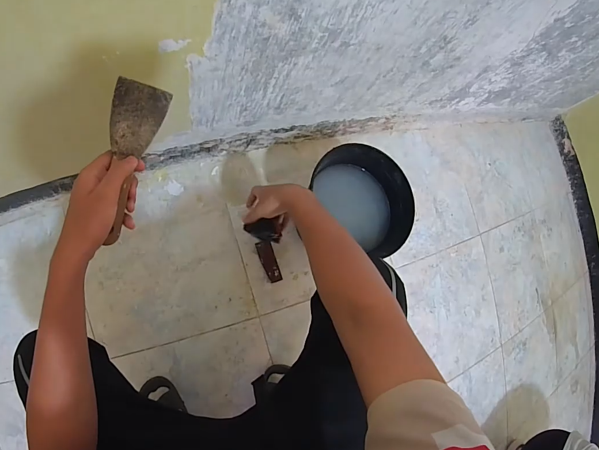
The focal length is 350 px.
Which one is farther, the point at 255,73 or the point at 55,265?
the point at 255,73

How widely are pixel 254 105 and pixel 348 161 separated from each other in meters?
0.23

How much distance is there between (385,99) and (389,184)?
0.22m

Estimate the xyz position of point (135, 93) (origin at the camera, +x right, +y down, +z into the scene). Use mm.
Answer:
(-183, -156, 357)

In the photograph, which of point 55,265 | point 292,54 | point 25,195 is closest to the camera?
point 55,265

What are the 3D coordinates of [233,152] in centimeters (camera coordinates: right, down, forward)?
(-15.9, -18.2, 85.6)

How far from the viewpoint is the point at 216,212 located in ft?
2.74

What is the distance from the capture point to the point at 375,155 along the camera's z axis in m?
0.73

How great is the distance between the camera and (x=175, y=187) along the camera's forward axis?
81.2cm

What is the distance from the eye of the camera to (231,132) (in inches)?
29.75

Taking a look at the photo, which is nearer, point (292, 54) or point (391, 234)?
point (292, 54)

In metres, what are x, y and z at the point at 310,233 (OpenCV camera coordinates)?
(0.016, 0.012, 0.481)

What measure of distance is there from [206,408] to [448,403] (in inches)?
26.33

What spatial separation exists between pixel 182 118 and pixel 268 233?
0.27 m

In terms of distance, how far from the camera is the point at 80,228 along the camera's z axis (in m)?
0.31

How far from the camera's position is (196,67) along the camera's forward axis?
472 mm

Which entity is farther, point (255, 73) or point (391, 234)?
point (391, 234)

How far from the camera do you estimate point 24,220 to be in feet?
2.22

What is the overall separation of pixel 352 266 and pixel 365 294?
4.2 centimetres

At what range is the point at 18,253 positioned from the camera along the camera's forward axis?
660mm

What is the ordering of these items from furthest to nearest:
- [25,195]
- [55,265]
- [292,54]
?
1. [25,195]
2. [292,54]
3. [55,265]

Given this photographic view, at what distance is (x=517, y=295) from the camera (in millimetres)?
1088

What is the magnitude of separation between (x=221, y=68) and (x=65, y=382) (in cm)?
47.9
